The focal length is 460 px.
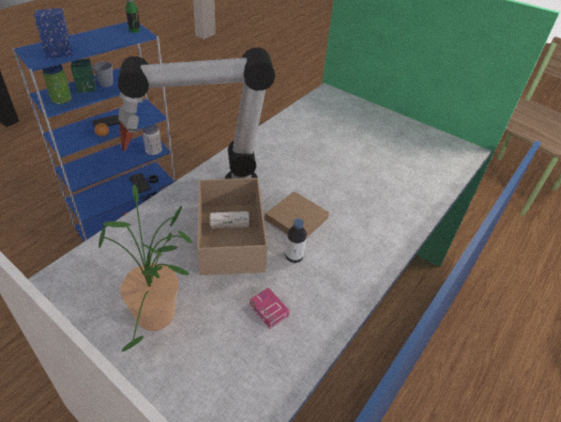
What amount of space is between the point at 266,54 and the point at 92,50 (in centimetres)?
84.9

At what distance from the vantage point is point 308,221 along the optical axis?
1524mm

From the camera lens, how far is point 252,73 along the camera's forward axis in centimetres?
131.0

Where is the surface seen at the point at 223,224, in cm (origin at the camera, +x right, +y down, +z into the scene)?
(-18.5, 4.2, 148.1)

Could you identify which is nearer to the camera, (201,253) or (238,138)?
(201,253)

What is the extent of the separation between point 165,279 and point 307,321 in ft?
1.34

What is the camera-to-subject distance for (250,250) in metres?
1.32

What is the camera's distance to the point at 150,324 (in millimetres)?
1202

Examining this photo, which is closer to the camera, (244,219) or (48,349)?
(48,349)

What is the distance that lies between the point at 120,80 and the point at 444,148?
1306 mm

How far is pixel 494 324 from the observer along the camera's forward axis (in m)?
2.23

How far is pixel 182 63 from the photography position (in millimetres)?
1346

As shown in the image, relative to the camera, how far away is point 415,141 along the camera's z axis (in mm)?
1942

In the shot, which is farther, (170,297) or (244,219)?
(244,219)

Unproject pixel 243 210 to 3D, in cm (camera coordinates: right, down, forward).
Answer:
(-13.0, -0.4, 158.2)

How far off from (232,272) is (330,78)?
123.7 cm

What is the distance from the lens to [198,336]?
1.24 m
